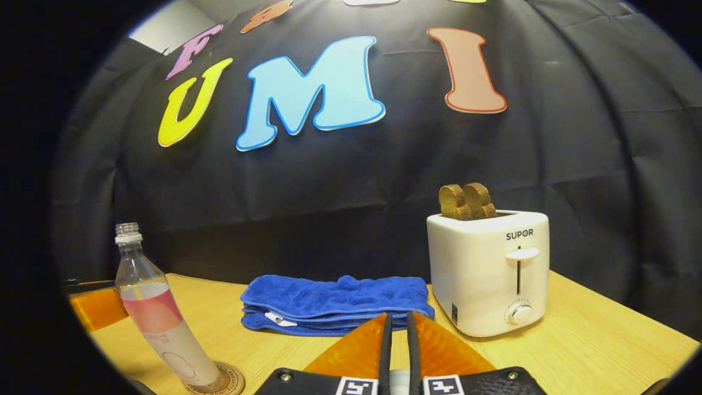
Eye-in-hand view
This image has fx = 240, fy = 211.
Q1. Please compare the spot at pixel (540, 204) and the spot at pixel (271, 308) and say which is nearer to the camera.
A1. spot at pixel (271, 308)

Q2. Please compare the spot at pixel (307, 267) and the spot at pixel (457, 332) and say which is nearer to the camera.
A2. spot at pixel (457, 332)

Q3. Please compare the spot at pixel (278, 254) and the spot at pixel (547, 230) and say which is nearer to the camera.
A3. spot at pixel (547, 230)

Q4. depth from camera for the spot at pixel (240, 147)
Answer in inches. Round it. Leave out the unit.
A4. 20

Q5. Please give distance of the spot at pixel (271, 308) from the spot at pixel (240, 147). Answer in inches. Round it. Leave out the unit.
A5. 15

